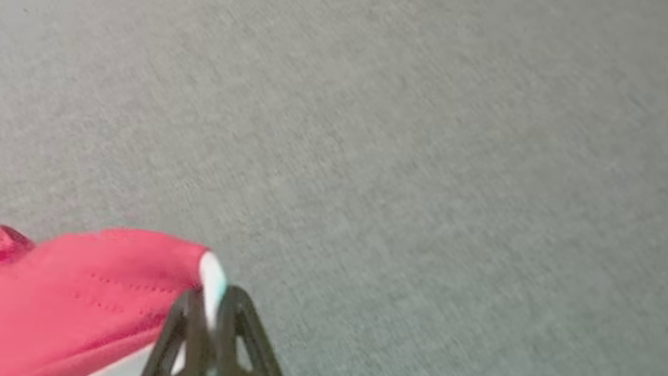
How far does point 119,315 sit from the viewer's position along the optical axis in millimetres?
157

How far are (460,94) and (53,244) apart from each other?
0.567 feet

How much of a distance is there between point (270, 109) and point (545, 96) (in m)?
0.11

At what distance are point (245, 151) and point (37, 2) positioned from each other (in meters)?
0.20

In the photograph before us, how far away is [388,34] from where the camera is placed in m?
0.27

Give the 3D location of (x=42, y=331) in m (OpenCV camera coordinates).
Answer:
(-0.094, 0.046, 0.156)

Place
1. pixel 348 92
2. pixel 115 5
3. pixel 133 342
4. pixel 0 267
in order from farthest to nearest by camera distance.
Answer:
pixel 115 5 → pixel 348 92 → pixel 0 267 → pixel 133 342

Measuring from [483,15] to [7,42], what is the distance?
0.25m

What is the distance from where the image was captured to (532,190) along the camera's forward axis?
0.21 m

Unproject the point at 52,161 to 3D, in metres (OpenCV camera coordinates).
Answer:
(-0.124, -0.013, 0.222)

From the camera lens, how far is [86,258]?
171mm

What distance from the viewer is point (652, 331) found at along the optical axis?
0.604 feet

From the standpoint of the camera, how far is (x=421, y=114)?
236mm

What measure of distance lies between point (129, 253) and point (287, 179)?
72mm

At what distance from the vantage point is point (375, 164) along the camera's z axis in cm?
21.9

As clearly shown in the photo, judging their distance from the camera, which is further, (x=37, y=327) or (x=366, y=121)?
(x=366, y=121)

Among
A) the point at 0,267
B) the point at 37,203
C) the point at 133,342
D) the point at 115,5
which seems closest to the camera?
the point at 133,342

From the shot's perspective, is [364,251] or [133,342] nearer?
[133,342]

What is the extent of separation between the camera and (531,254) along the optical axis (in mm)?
199

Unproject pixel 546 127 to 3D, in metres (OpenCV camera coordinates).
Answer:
(0.079, -0.022, 0.232)

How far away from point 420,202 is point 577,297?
59mm

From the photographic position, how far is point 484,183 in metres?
0.21
